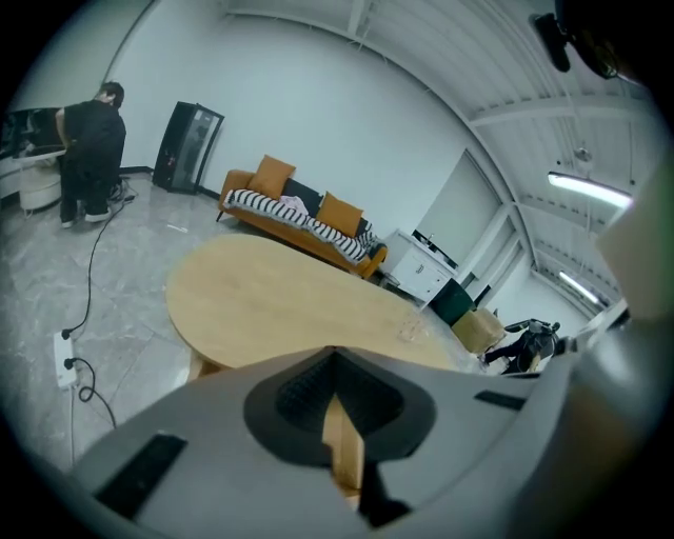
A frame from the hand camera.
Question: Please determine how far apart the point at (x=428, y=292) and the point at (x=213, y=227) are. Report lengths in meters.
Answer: Approximately 2.770m.

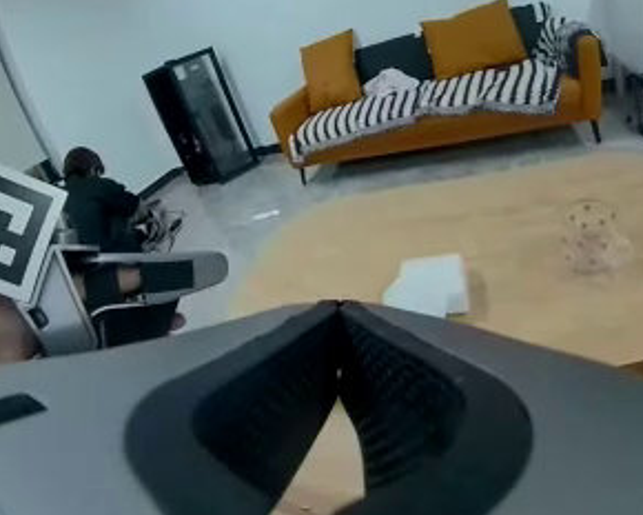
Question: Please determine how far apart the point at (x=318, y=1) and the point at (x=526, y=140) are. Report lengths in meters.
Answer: Approximately 1.556m.

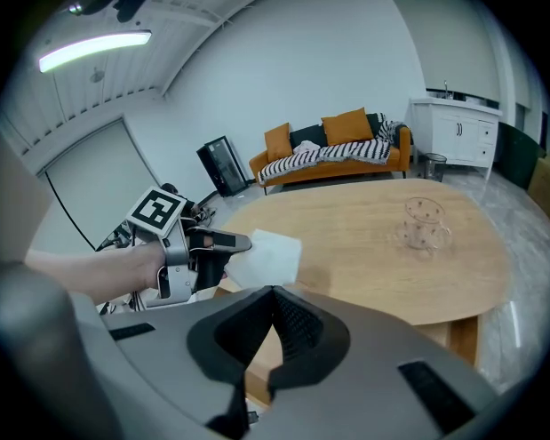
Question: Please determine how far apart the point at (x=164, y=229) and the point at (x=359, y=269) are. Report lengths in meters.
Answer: Approximately 0.337m.

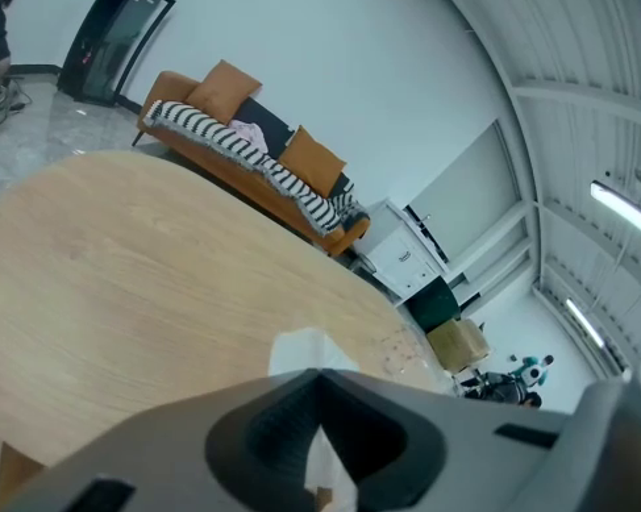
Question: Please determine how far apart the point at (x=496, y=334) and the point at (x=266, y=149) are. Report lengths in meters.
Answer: Approximately 6.425m.

